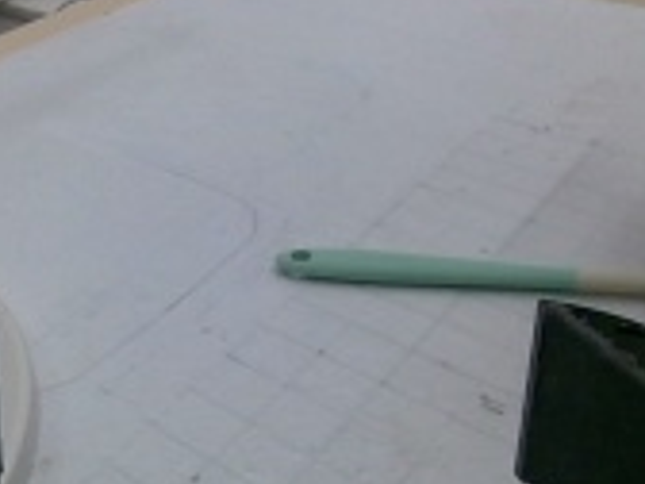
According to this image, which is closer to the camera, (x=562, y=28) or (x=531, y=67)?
(x=531, y=67)

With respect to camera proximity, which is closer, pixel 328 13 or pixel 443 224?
pixel 443 224

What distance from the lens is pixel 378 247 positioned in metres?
0.33

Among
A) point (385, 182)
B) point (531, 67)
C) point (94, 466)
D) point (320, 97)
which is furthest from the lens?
point (531, 67)

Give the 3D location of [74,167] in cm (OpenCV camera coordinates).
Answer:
(-11.4, -3.5, 37.3)

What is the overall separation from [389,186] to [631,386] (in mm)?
284

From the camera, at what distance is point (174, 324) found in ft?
0.94

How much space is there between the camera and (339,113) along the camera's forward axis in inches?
16.81

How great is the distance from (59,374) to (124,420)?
0.03 meters

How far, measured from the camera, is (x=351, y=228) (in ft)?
1.12

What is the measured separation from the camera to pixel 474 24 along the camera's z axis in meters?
0.54

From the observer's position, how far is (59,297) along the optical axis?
0.966 ft

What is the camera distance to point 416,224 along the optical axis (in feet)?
1.14

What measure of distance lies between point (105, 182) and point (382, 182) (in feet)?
0.40

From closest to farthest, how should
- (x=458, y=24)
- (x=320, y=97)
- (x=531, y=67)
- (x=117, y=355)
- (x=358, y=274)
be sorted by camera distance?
(x=117, y=355), (x=358, y=274), (x=320, y=97), (x=531, y=67), (x=458, y=24)

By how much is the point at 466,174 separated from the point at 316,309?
11.7 cm

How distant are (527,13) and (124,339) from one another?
0.38 metres

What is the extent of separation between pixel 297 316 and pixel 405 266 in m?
0.05

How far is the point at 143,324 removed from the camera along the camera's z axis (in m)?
0.28

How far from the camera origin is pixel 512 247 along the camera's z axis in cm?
33.7

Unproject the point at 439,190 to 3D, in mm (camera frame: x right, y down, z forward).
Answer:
(48, -21, 371)

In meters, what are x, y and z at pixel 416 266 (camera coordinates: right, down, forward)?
(0.033, 0.010, 0.315)

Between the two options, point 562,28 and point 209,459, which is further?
point 562,28
